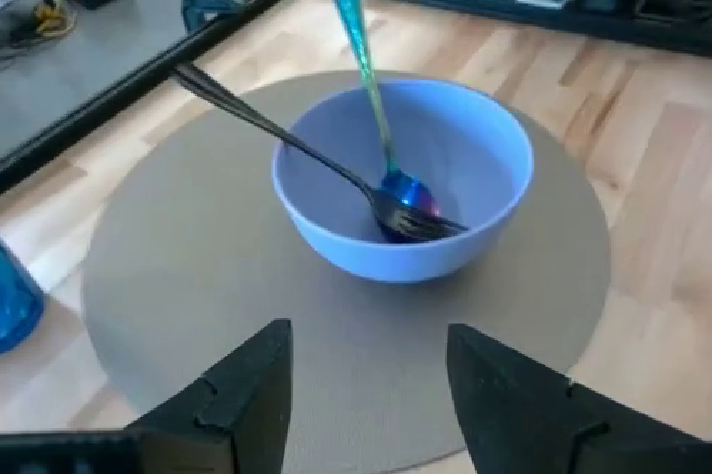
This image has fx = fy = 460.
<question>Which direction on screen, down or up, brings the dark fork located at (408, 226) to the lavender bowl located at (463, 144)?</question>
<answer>Up</answer>
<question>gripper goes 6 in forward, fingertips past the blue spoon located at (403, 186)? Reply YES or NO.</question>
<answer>NO</answer>
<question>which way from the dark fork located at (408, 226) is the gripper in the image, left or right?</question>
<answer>Left</answer>
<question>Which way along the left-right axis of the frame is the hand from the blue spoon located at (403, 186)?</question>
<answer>Left</answer>
